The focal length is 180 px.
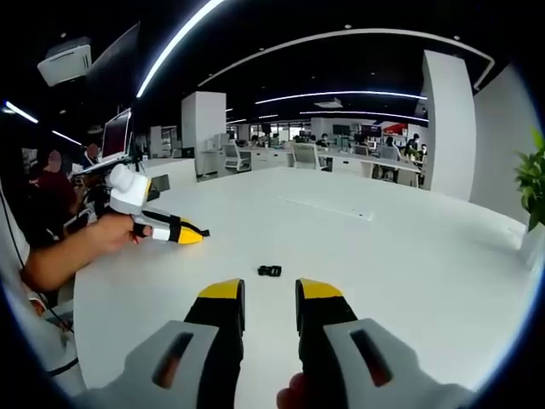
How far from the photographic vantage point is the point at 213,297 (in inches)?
3.25

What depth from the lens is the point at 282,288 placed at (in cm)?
21.6

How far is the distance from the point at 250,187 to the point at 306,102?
4.81 m

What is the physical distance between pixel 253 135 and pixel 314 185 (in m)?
4.90

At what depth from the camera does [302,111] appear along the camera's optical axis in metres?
4.68

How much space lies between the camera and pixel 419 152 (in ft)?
10.52

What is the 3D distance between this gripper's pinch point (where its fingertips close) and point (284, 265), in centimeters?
14.0

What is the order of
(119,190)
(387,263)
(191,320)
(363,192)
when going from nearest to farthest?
(191,320) < (119,190) < (387,263) < (363,192)

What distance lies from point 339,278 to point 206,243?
239 millimetres

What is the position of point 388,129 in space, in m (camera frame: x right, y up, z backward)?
(3.411, 2.186, -4.131)

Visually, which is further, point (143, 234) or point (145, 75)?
point (145, 75)

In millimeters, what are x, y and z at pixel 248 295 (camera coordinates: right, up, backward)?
(-30, -115, -205)

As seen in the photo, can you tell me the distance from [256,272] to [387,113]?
5.61m

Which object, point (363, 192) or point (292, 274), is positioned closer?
point (292, 274)

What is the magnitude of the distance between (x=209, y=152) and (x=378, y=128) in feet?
14.03

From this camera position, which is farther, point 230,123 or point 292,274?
point 230,123

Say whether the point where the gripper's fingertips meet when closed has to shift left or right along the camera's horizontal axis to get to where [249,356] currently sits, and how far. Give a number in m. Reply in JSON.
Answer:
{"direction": "left", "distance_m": 0.033}

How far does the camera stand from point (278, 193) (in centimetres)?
60.9

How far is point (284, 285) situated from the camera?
0.22 metres

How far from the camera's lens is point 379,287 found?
0.20m

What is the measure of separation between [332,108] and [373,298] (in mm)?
5387

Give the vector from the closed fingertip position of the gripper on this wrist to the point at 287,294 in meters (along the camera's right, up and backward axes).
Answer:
(0.008, -0.059, -0.079)

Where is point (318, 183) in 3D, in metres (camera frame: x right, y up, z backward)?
(0.199, 0.086, -0.745)

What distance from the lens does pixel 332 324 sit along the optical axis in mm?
63

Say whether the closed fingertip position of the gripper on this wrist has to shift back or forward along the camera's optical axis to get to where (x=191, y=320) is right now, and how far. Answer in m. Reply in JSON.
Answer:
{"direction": "back", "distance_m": 0.066}

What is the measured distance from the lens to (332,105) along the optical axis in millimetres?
4341

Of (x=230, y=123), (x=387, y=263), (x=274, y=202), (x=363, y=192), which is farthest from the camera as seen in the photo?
(x=230, y=123)
